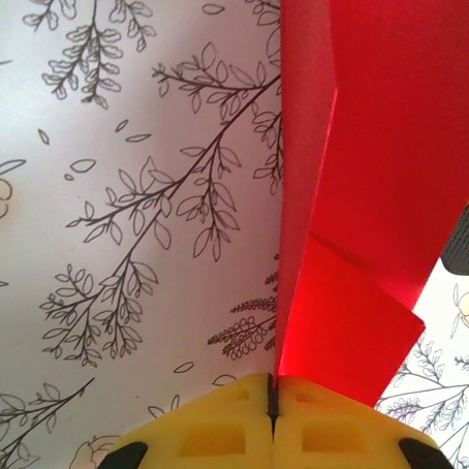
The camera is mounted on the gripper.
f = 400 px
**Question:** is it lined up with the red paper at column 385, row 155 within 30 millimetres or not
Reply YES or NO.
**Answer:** NO

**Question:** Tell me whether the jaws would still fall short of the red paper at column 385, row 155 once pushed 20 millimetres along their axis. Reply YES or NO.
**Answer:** YES

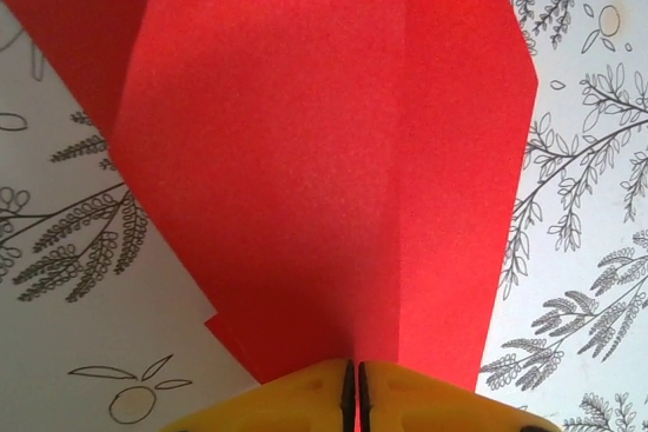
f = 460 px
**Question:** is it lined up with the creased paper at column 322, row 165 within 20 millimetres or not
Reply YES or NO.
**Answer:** NO

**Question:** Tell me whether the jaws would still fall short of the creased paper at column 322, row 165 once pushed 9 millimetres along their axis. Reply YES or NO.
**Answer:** YES

